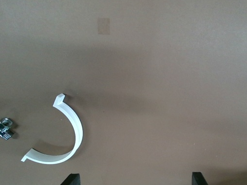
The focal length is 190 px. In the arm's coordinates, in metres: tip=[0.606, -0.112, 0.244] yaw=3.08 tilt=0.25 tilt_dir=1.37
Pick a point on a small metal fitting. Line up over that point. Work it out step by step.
Small metal fitting: at (1, 128)
Going straight down, the gripper lands at: (148, 95)
Gap right in the image ≈ -0.333 m
Gap up in the image ≈ -0.068 m
Image right, in the arm's axes = (cos(yaw), sin(yaw)) = (cos(3.08), sin(3.08)) = (-0.998, 0.062)
Image up, in the arm's axes = (-sin(yaw), cos(yaw)) = (-0.062, -0.998)
Move = gap right × image right + gap up × image up = -0.333 × (-0.998, 0.062) + (-0.068) × (-0.062, -0.998) = (0.337, 0.047) m
Goal = tip + move = (0.606, -0.112) + (0.337, 0.047) = (0.943, -0.065) m
Distance to move = √(0.337² + 0.047²) = 0.340 m
Lined up already (within 0.02 m)? 0.340 ≥ 0.02, so no
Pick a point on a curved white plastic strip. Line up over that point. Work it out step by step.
Curved white plastic strip: at (79, 133)
Going straight down, the gripper lands at: (148, 95)
Gap right in the image ≈ -0.157 m
Gap up in the image ≈ -0.082 m
Image right, in the arm's axes = (cos(yaw), sin(yaw)) = (cos(3.08), sin(3.08)) = (-0.998, 0.062)
Image up, in the arm's axes = (-sin(yaw), cos(yaw)) = (-0.062, -0.998)
Move = gap right × image right + gap up × image up = -0.157 × (-0.998, 0.062) + (-0.082) × (-0.062, -0.998) = (0.162, 0.072) m
Goal = tip + move = (0.606, -0.112) + (0.162, 0.072) = (0.768, -0.040) m
Distance to move = √(0.162² + 0.072²) = 0.177 m
Lined up already (within 0.02 m)? 0.177 ≥ 0.02, so no
